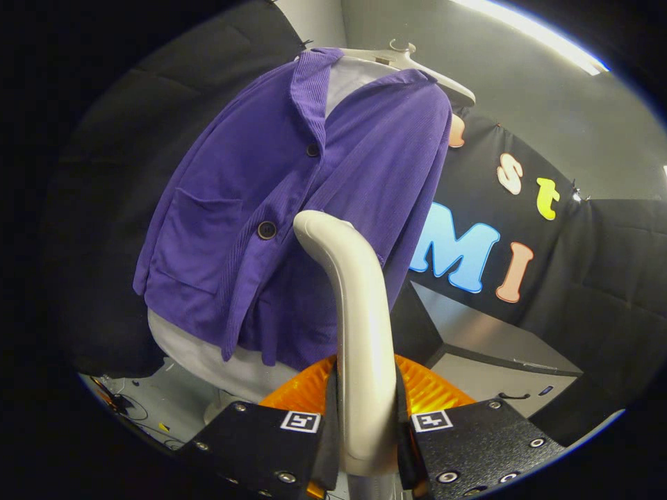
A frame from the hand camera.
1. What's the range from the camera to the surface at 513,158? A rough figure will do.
Close to 0.77 m.
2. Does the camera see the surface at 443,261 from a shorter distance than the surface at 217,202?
No.
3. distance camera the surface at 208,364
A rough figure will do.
I'd say 0.27 m.
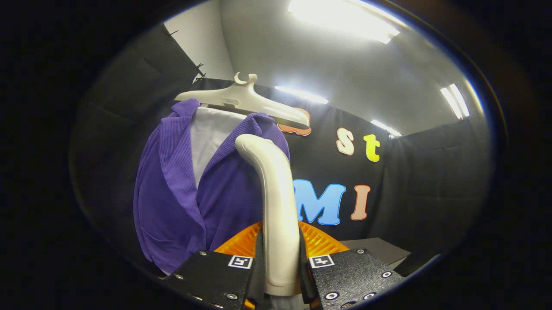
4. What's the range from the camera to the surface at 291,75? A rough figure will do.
Close to 2.36 m.
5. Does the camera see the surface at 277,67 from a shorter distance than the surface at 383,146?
No.
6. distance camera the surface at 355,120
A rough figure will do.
I'd say 1.05 m.
